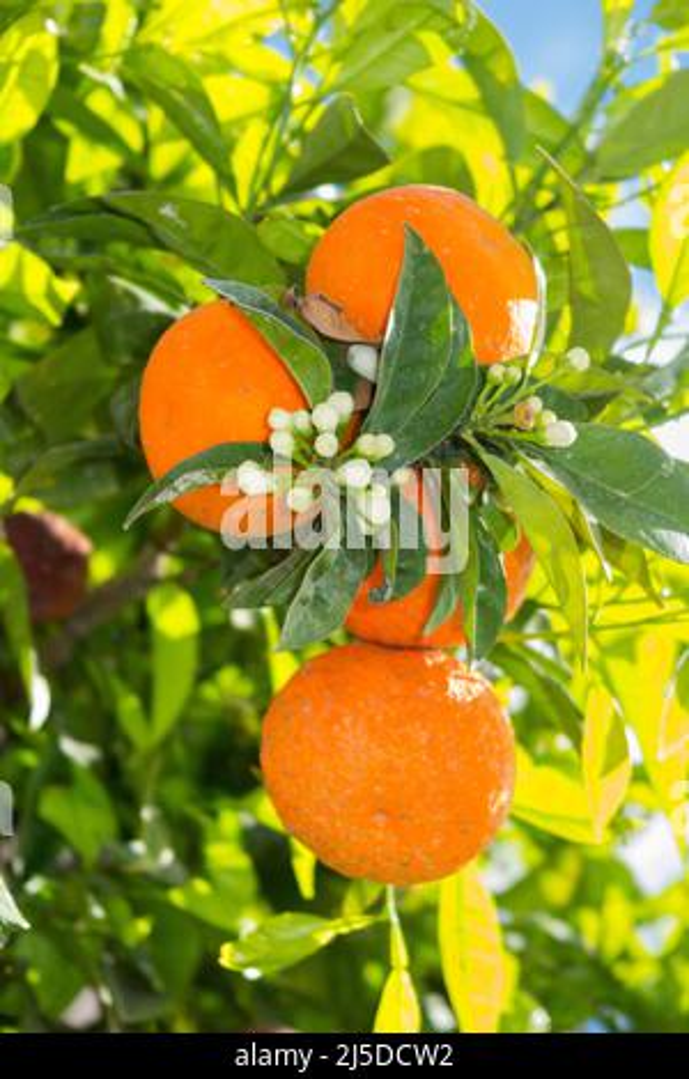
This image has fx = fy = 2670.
depth at the green leaf at <547, 542>	28.4 inches
measured depth of the flower cluster at <329, 453>	27.4 inches
far object the yellow-green leaf at <471, 953> vs the surface at <347, 848>	The yellow-green leaf at <471, 953>
dist the green leaf at <547, 542> to the flower cluster at <329, 453>	2.7 inches
the dark green leaf at <412, 340> depth	28.0 inches
sensor-to-orange at <389, 763> distance	30.2 inches
the surface at <368, 724> depth	30.3 inches
